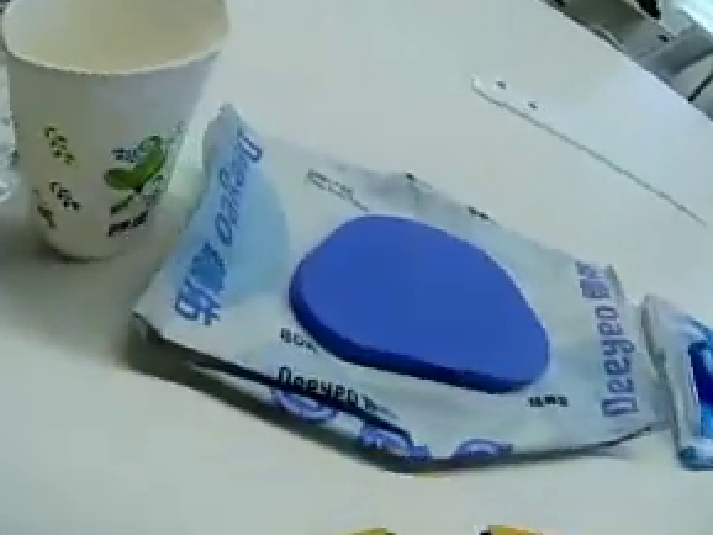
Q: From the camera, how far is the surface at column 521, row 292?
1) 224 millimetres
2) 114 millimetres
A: 1
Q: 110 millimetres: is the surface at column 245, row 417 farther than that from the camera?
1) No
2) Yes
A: 2
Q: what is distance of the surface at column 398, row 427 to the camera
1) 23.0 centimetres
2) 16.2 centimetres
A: 2
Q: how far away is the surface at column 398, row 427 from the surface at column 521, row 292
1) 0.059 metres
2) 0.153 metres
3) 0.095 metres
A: 3
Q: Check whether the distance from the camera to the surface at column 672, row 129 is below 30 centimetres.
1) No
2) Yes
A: 1
